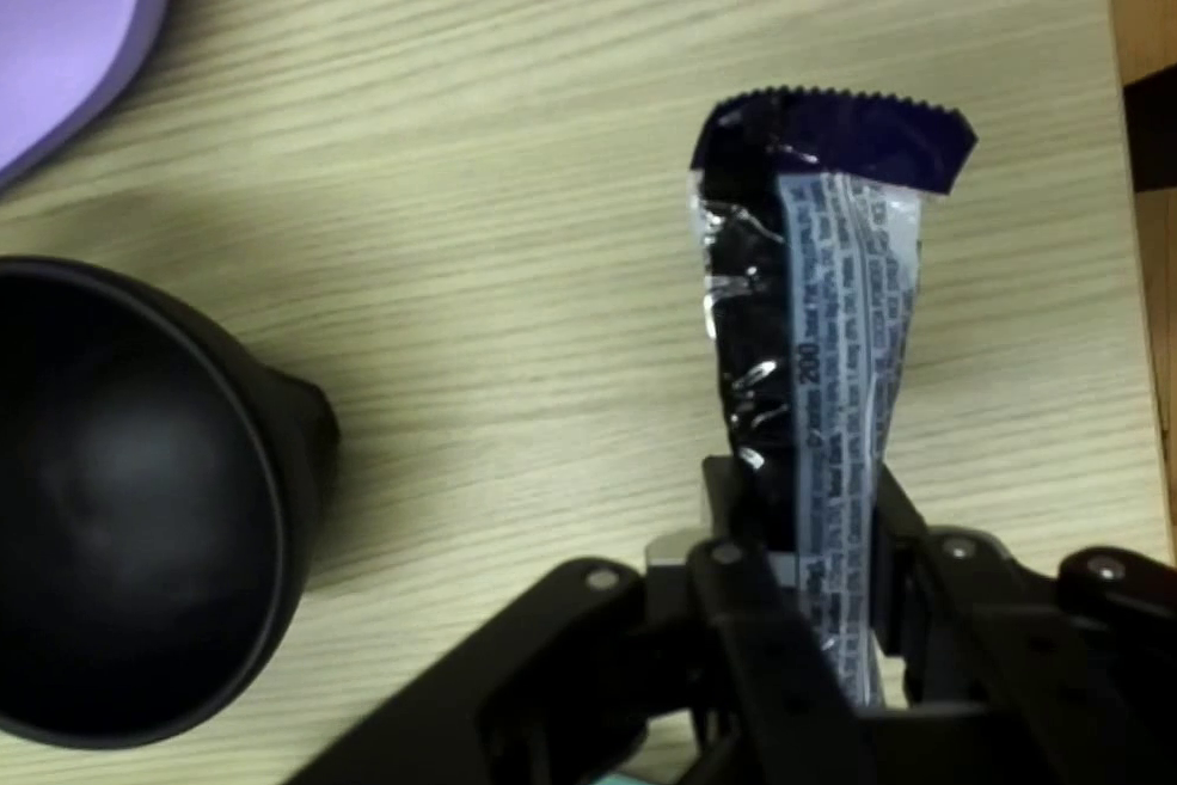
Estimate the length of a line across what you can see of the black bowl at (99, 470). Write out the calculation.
Real size ≈ 11.2 cm
Edges: (100, 270), (100, 747)
Size in pixels = 747 - 270 = 477 px
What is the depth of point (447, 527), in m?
0.258
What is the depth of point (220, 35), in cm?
24.0
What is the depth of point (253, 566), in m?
0.243
